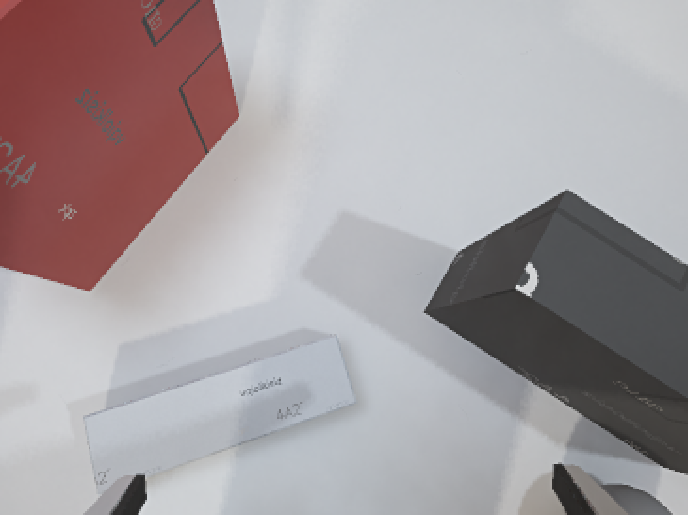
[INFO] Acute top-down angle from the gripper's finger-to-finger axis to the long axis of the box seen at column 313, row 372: 17 deg
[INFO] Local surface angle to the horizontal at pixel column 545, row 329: 90 deg
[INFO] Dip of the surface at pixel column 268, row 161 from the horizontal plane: 0 deg
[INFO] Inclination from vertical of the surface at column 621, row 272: 90 deg
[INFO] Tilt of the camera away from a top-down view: 11 deg
